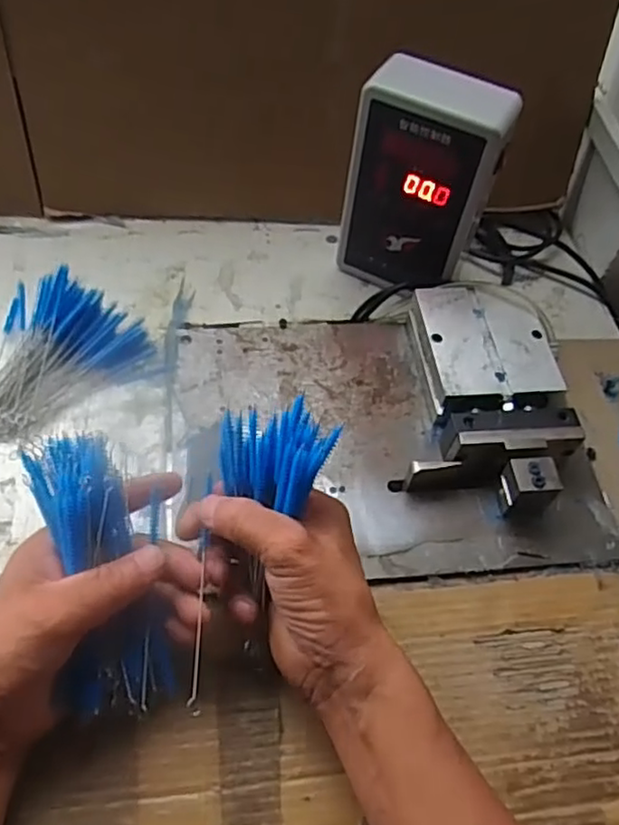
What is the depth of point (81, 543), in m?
0.34
